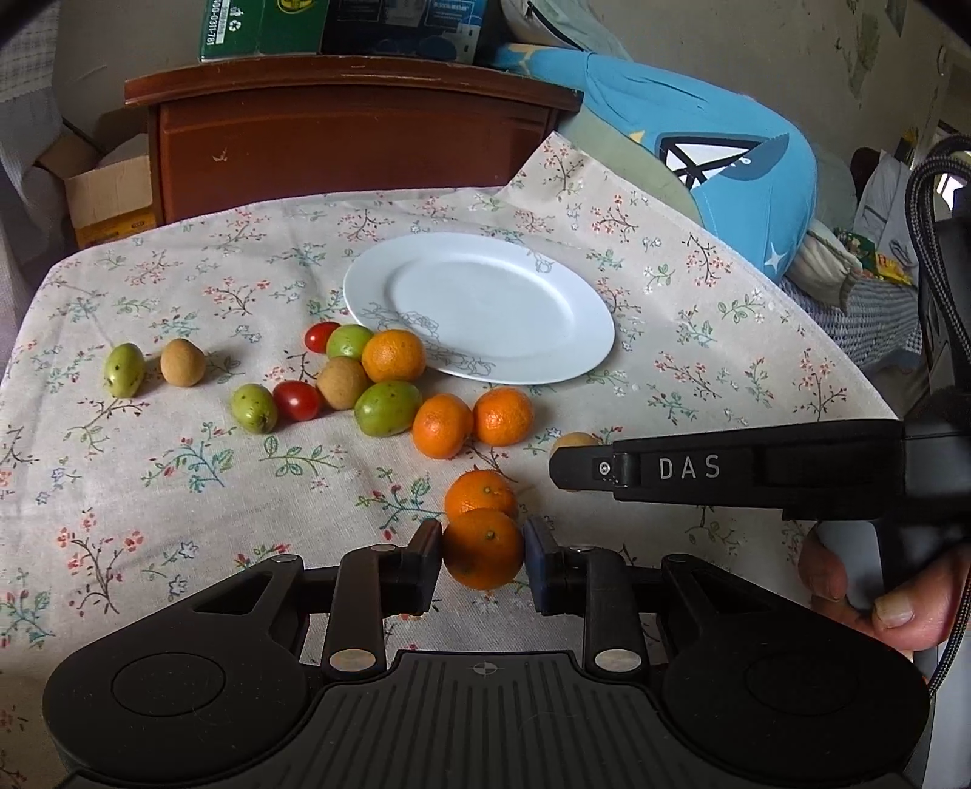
Seen from the camera, the offset of the red tomato at (298, 401) from the brown fruit at (341, 382) is 2 cm left, 1 cm down and 1 cm back.
In this photo, the way the white plate at (500, 313) must go, left or right, to reach the red tomato at (298, 401) is left.
Along the camera's depth axis, the white plate at (500, 313) relative to the green fruit at (386, 409) is farther.
